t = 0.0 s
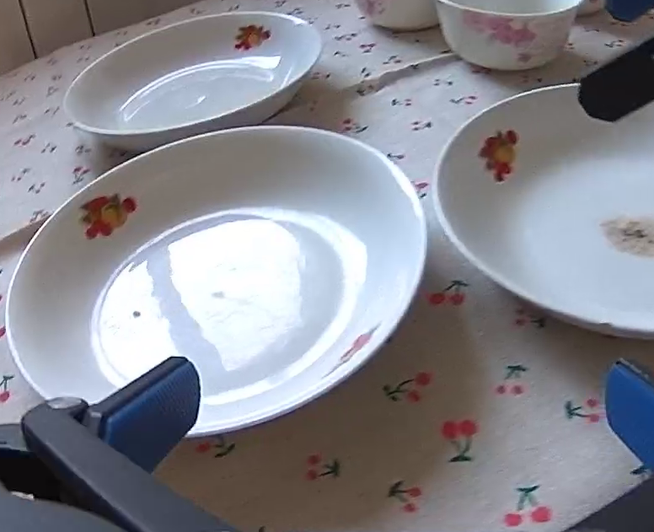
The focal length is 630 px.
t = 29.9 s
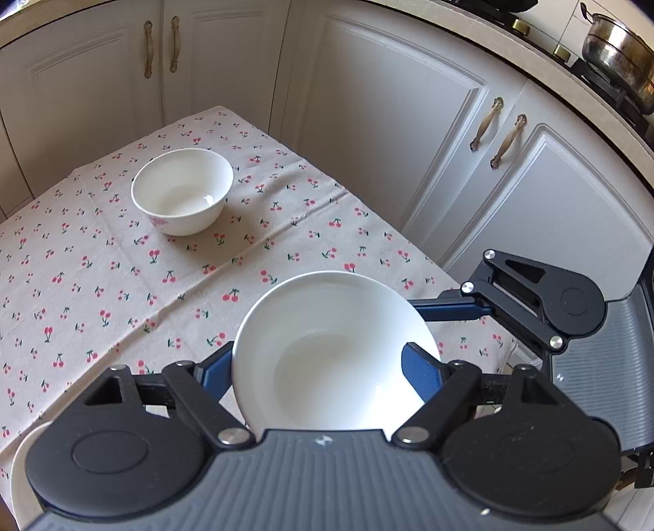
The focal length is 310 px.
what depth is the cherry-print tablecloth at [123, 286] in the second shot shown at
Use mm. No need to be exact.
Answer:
I'd estimate 257 mm.
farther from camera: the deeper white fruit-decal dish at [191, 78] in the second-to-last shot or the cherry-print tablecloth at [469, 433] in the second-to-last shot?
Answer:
The deeper white fruit-decal dish is farther.
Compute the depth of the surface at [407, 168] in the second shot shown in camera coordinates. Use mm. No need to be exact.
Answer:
Its depth is about 708 mm.
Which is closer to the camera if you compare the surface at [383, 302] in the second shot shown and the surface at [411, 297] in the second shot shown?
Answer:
The surface at [383, 302] in the second shot shown is closer to the camera.
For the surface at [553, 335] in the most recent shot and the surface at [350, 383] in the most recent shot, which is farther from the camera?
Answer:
It would be the surface at [350, 383] in the most recent shot.
